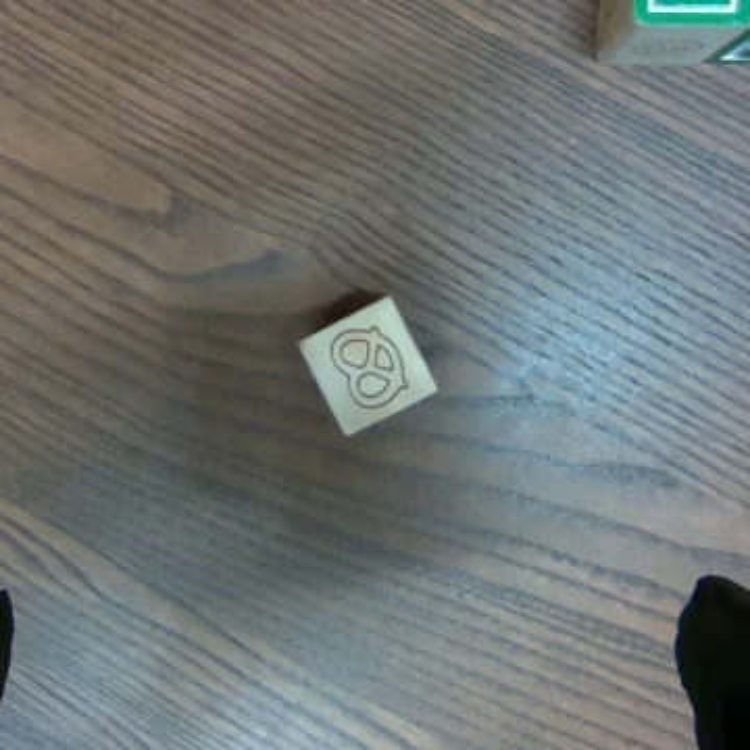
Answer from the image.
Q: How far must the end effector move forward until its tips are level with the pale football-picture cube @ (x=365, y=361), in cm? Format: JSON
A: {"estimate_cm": 10.2}
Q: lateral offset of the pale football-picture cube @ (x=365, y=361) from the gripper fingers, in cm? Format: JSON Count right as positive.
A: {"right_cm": 1.4}
